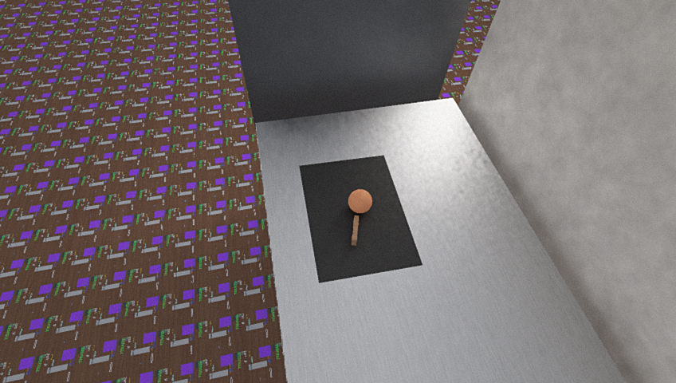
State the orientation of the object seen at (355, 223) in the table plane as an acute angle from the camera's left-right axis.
84 deg

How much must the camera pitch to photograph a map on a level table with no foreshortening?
35 deg

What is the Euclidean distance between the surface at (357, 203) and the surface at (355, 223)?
2 in

